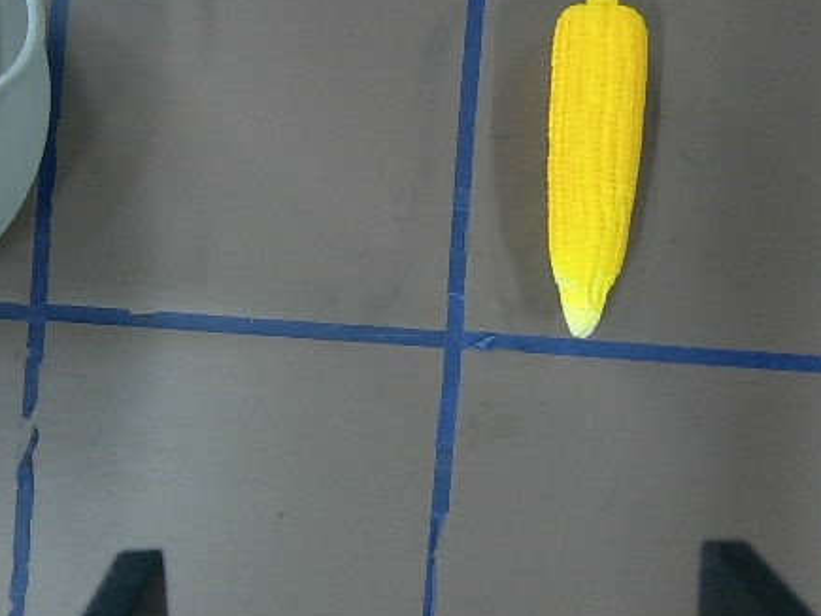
Describe the move, relative to the hand, that would put the fingertips at the corn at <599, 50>. Report lengths in cm. Reply in plain English.
11.1 cm to the right, 13.2 cm up and 32.3 cm forward, relative to the hand.

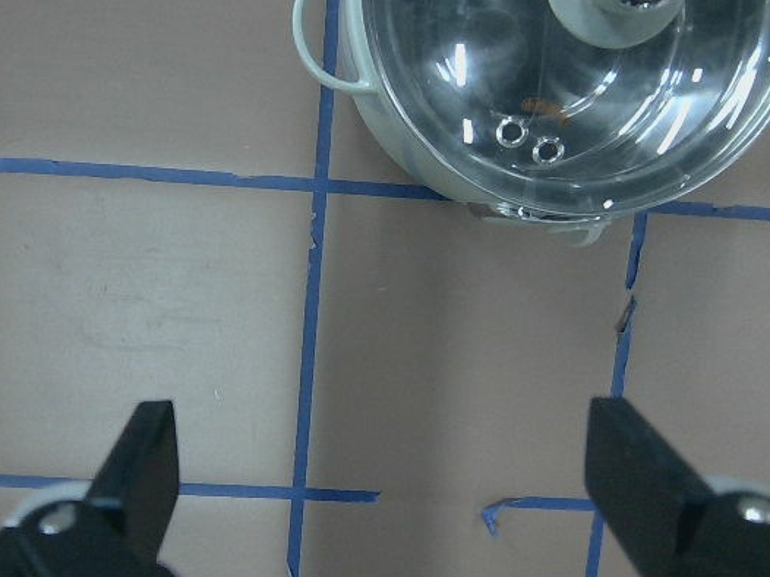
Describe the move, relative to the hand, that would put the fingertips at the lid. Report lengths in cm. Reply in plain English.
13.8 cm to the right, 8.5 cm up and 31.2 cm forward, relative to the hand.

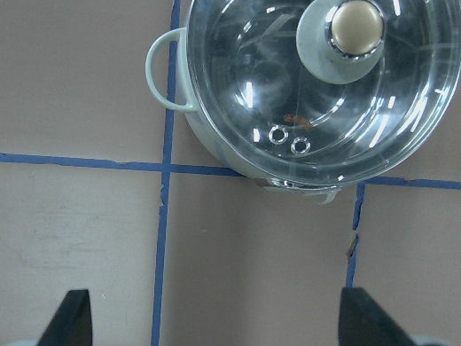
Describe the move, relative to the hand, that would put the fingertips at the lid. Report lengths in cm. Reply in plain English.
9.9 cm to the right, 7.6 cm up and 29.3 cm forward, relative to the hand.

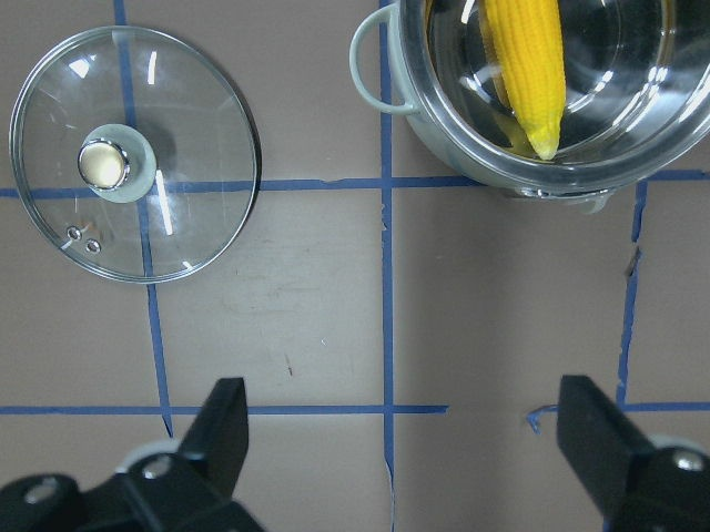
Describe the move, relative to the hand, that would put the fingertips at the lid at <137, 157>. Report lengths in cm. Reply in plain English.
21.6 cm to the left, 6.9 cm up and 30.8 cm forward, relative to the hand.

